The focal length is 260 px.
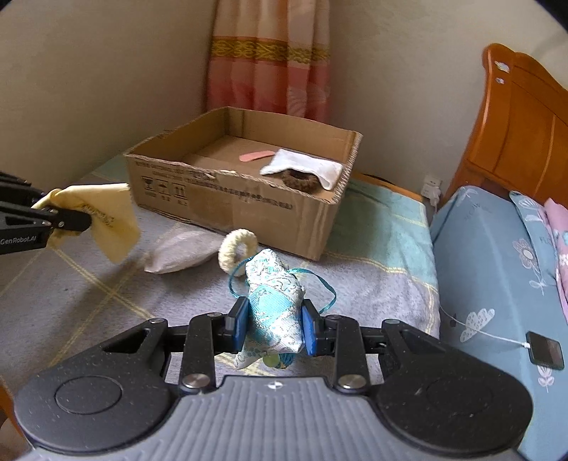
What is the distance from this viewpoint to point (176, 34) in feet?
1.489

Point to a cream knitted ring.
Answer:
[238,250]

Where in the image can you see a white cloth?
(305,166)

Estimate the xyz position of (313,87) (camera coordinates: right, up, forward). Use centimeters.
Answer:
(11.7, 48.8, 71.7)

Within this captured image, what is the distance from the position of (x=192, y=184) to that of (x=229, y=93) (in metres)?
0.547

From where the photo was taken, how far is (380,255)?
0.290 metres

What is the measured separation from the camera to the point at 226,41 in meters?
0.568

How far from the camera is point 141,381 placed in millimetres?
52

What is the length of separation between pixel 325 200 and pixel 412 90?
951 millimetres

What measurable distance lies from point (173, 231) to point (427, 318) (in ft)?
0.963

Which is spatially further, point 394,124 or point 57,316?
point 394,124

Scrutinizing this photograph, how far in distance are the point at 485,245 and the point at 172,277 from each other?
75.1 cm

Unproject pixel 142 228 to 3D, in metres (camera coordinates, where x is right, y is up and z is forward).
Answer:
(-0.161, 0.019, 0.289)

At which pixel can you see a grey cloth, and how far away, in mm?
(180,250), 231 mm

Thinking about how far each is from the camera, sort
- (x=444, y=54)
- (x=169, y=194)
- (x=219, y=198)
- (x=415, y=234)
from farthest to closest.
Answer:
1. (x=444, y=54)
2. (x=415, y=234)
3. (x=169, y=194)
4. (x=219, y=198)

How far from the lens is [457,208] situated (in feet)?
2.588

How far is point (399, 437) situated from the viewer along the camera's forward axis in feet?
0.122

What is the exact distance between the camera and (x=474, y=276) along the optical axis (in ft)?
1.878

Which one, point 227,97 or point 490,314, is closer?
point 490,314

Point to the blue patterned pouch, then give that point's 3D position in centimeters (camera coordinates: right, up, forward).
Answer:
[275,301], at (0.0, -2.9, 12.9)

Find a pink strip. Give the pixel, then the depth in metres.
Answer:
(256,156), 0.410 metres

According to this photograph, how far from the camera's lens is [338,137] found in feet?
1.342
